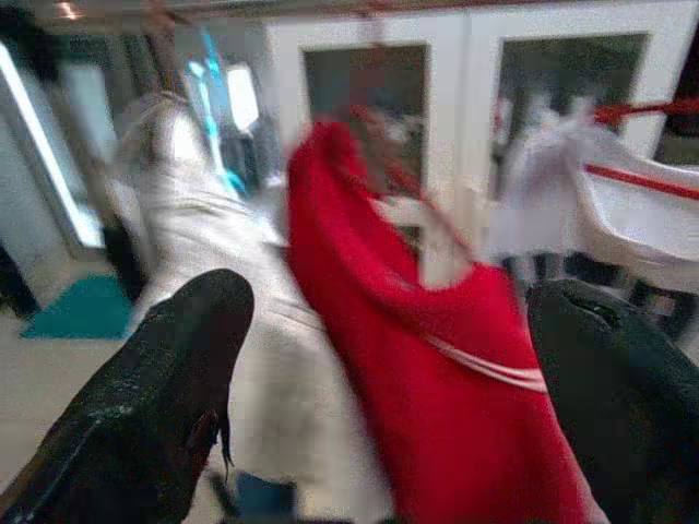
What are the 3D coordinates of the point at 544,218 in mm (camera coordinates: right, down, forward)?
(180, -44, 424)

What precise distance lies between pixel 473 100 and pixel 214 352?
2.869ft

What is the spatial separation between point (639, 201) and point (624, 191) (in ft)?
0.046

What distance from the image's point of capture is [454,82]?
0.836m

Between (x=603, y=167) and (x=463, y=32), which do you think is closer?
(x=603, y=167)

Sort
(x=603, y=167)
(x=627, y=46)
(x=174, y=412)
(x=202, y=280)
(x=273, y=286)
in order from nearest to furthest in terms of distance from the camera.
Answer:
(x=174, y=412) < (x=202, y=280) < (x=273, y=286) < (x=603, y=167) < (x=627, y=46)

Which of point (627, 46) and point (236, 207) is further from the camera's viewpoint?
point (627, 46)

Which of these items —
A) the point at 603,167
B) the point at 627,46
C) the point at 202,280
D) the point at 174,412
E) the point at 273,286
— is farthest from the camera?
the point at 627,46

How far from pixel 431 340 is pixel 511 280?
25.0 centimetres

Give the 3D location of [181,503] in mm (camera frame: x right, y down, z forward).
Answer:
(-28, 38, 71)

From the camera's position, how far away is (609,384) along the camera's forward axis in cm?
7.1

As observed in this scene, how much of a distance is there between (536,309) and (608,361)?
1.01 inches

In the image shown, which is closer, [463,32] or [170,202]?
[170,202]

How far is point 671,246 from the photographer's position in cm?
34.5

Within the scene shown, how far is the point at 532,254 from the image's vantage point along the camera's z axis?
1.468ft

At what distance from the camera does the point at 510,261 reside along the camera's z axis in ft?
1.535

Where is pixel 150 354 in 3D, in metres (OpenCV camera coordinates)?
(-0.031, 0.013, 0.066)

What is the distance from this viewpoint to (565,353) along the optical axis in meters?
0.085

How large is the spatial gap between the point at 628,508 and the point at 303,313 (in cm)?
21.1

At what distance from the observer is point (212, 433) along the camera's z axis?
0.080 metres

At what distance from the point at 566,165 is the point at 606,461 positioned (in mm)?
373

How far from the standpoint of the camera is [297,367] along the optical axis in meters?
0.277

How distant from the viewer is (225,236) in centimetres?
25.5
